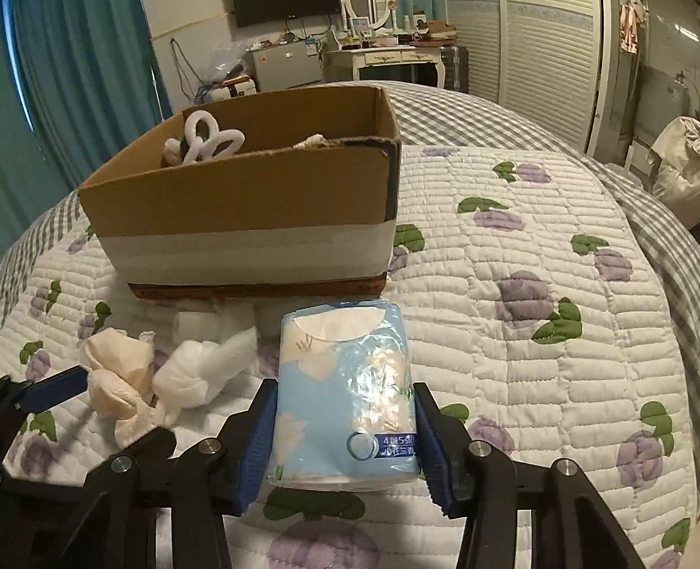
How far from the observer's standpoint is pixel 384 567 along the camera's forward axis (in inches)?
3.54

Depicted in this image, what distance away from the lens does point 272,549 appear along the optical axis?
9.9 cm

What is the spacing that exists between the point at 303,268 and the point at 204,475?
5.68 inches

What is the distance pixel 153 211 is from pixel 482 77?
8.898 ft

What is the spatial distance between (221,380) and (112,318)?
153 millimetres

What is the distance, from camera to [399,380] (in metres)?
0.10

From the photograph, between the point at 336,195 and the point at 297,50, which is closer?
the point at 336,195

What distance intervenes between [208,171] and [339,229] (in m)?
0.08

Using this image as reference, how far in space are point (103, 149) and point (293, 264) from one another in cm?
228.3

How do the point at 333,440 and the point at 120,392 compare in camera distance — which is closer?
the point at 333,440

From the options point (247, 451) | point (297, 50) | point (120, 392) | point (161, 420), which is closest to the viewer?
point (247, 451)

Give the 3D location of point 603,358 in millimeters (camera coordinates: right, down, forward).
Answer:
(176, 47, 156)

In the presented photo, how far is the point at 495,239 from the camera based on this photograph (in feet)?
0.76

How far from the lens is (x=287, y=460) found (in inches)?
3.59

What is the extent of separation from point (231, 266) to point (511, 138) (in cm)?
40.2

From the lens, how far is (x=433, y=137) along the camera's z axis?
1.252 ft

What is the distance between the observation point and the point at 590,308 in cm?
18.1

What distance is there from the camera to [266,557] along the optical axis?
0.311ft

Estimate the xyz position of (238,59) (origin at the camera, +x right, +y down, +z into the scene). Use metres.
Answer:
(-0.641, -1.345, 1.384)

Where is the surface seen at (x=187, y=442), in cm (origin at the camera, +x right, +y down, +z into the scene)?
(-9.4, 8.9, 14.4)

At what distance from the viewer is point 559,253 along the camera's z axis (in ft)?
0.71

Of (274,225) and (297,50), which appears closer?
(274,225)

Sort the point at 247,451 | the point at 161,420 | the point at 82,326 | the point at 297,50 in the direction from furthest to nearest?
the point at 297,50 > the point at 82,326 > the point at 161,420 > the point at 247,451
